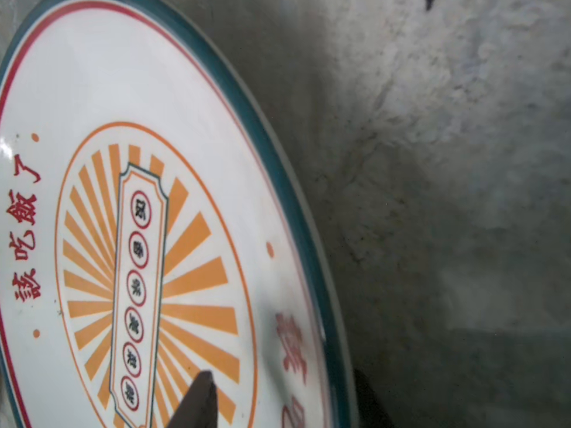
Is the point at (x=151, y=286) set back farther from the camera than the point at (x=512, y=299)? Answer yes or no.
Yes

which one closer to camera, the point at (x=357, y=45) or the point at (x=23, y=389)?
point at (x=357, y=45)

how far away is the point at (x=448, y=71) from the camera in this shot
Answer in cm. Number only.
7.5

